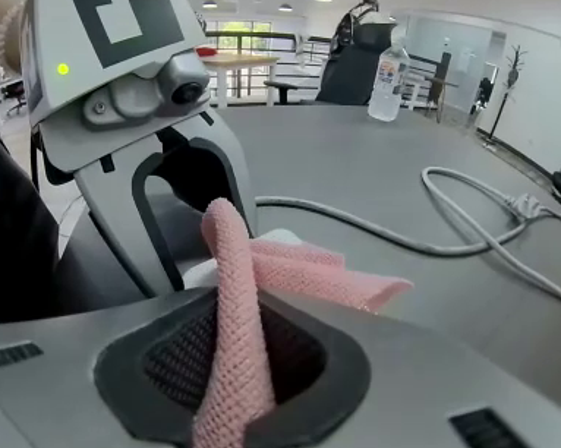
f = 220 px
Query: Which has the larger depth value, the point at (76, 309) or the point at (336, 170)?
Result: the point at (336, 170)
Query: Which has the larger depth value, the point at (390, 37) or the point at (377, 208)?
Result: the point at (390, 37)
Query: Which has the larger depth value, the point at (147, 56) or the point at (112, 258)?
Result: the point at (112, 258)
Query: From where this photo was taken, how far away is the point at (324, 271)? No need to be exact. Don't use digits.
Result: one hundred thirty millimetres
